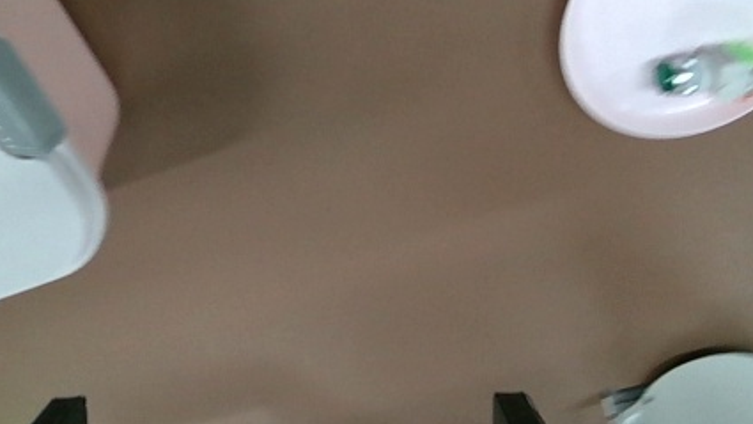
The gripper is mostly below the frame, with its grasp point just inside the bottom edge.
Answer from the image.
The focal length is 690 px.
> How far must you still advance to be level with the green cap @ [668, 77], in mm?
about 342 mm
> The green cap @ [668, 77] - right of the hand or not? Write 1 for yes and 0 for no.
1
